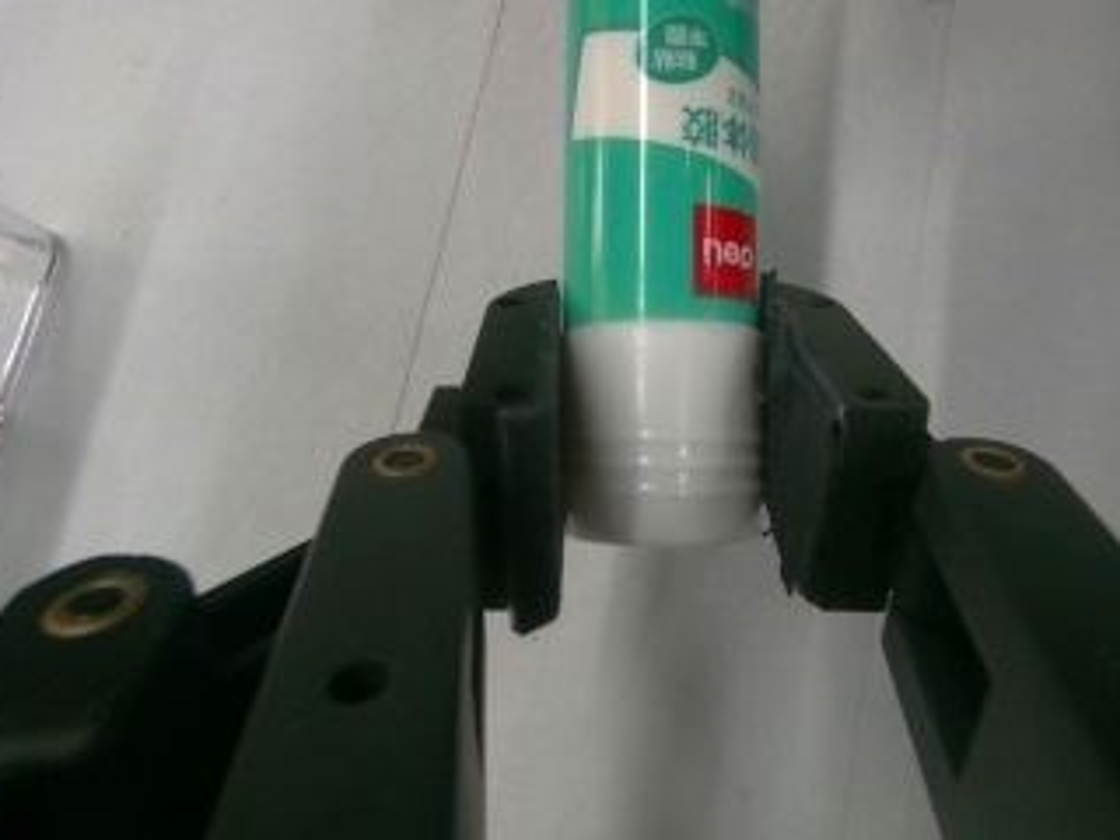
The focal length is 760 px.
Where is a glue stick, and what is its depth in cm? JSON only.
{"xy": [663, 96], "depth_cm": 7.9}
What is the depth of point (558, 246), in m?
0.151
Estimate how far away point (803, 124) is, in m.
0.148
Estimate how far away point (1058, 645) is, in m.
0.052
